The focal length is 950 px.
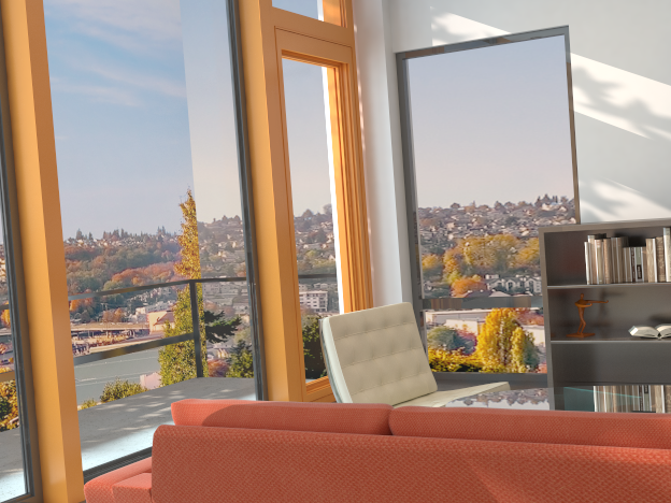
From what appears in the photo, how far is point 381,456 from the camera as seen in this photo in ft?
6.95

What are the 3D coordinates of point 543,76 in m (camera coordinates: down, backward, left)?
(-1.28, -6.90, -1.52)

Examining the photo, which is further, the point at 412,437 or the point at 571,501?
the point at 412,437

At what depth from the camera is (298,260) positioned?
6.75 meters

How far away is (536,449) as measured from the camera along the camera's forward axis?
194 centimetres

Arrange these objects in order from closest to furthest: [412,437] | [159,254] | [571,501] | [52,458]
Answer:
[571,501] < [412,437] < [52,458] < [159,254]

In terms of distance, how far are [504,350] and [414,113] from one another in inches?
77.7

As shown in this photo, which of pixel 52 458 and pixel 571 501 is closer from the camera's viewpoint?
pixel 571 501

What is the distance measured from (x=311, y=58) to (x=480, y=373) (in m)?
2.69

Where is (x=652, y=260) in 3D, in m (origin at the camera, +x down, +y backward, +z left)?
(0.06, -5.88, -1.99)

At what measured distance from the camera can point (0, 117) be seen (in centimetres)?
469

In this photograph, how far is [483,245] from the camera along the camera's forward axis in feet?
23.7

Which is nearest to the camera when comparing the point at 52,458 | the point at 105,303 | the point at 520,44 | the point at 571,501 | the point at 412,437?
the point at 571,501

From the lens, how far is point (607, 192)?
6.64 m

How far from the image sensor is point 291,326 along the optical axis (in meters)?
6.45

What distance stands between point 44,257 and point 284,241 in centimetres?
204

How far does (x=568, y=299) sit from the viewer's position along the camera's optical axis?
6.59 meters

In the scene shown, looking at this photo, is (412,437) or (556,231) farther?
(556,231)

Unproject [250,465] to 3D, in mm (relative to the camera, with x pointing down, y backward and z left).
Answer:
(519, -2317, 206)

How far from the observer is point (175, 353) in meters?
5.73

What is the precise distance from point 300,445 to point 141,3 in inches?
158

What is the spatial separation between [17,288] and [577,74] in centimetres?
407

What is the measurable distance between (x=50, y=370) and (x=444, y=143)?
3.72 meters
